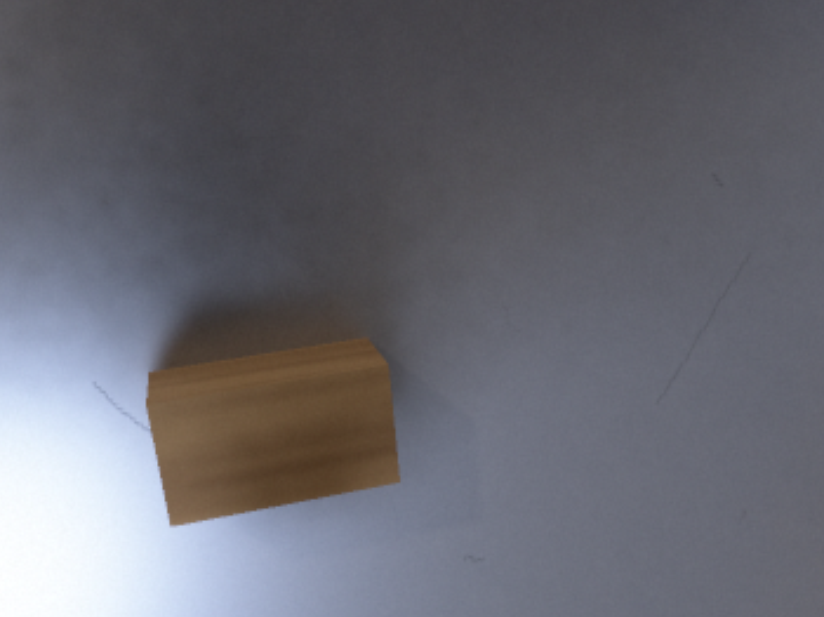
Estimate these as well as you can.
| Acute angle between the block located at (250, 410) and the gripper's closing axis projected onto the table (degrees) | 7 |
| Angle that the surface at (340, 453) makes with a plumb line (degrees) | 90 |
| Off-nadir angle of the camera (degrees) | 20 |
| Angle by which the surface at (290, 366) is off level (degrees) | 90 |
